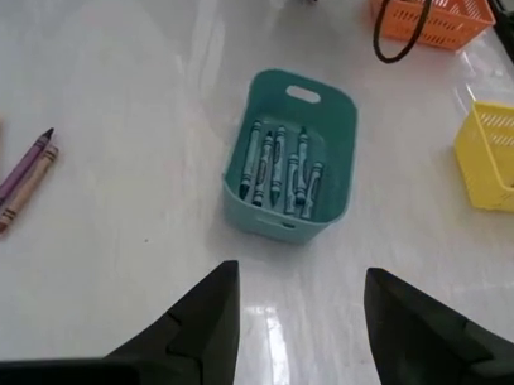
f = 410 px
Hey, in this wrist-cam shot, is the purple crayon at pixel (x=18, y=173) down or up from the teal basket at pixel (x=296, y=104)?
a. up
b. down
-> b
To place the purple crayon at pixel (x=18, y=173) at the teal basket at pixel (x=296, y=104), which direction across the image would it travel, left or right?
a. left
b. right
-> b
